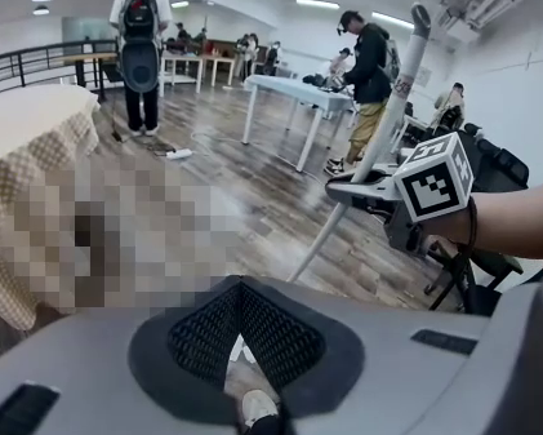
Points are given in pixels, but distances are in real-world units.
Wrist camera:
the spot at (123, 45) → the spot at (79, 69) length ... 1.86 meters
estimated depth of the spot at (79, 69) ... 1.45 meters
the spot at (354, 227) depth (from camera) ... 1.52 meters
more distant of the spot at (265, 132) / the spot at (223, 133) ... the spot at (265, 132)
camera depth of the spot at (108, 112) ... 1.79 meters
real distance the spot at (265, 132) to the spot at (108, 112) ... 2.18 meters
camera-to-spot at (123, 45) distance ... 0.87 meters
